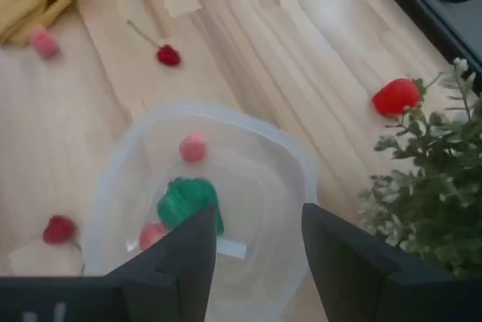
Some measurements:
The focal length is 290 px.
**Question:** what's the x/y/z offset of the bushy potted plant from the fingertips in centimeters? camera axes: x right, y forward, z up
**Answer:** 9.7, 4.1, -0.5

